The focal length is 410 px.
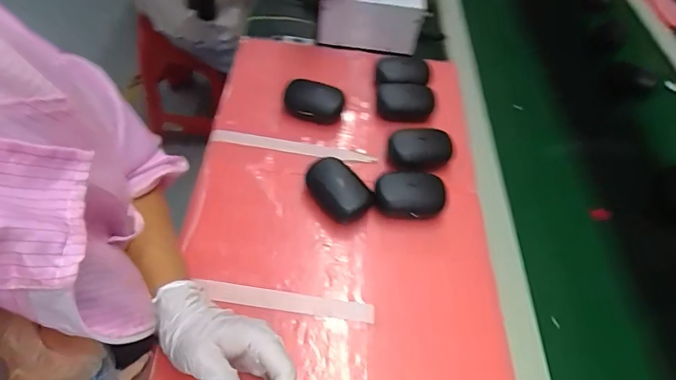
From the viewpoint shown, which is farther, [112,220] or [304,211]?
[304,211]

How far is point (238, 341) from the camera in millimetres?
316

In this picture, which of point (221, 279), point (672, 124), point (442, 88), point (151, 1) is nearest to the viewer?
point (221, 279)

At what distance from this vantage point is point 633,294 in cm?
63.7

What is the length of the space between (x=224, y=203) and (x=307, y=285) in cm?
14.2

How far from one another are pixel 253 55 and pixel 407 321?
47.2 centimetres

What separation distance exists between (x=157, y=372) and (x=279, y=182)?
0.240m

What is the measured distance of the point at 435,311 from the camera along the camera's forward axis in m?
0.438

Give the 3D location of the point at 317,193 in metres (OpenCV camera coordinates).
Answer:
(-0.024, 0.003, 0.468)

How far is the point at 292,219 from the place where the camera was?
48.0 centimetres

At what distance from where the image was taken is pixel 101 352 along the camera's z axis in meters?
0.236

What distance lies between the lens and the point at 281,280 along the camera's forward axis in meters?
0.428

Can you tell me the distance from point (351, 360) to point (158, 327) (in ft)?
0.573

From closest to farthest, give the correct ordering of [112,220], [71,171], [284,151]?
[71,171] → [112,220] → [284,151]

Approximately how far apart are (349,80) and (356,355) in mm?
407

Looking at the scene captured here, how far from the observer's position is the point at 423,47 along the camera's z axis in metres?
0.750

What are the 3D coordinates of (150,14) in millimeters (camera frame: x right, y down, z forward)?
(-480, -450, 1058)

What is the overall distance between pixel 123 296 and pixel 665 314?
728mm

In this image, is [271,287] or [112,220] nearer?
[112,220]

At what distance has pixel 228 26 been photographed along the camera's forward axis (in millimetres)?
1017

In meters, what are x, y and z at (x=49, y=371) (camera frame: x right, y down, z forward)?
(-0.149, 0.094, 0.212)

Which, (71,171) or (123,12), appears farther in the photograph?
(123,12)

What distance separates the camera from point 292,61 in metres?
0.630
